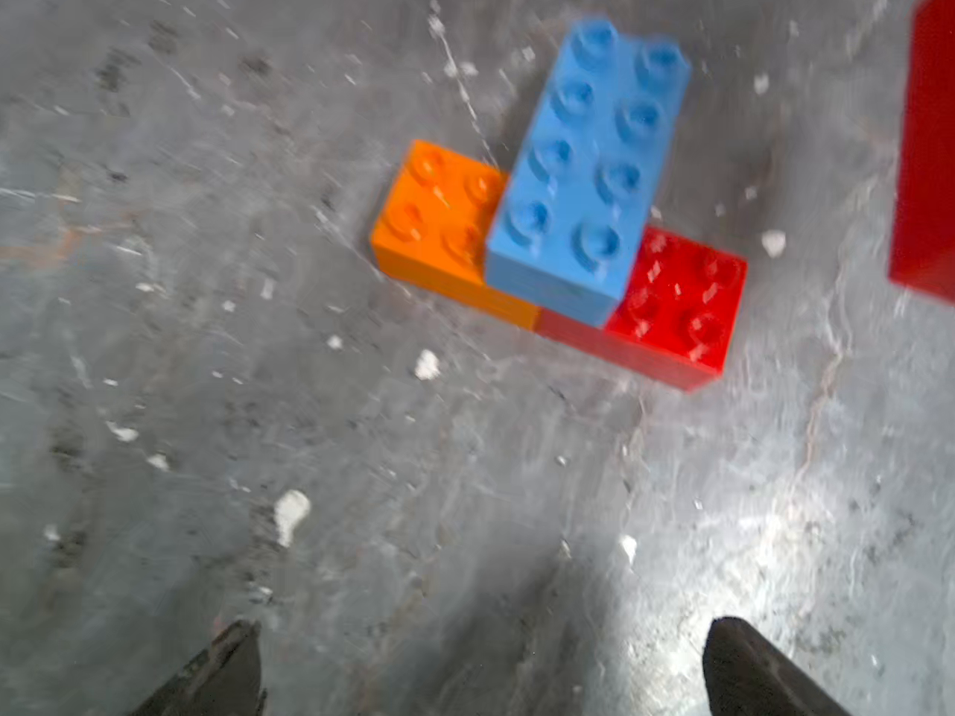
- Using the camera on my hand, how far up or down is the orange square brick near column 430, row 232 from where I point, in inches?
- Up: 2.3 inches
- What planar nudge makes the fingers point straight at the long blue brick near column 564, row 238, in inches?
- Right: 0.7 inches, up: 2.5 inches
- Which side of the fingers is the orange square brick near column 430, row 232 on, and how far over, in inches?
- Left: 0.6 inches
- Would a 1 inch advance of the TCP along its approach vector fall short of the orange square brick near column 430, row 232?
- Yes
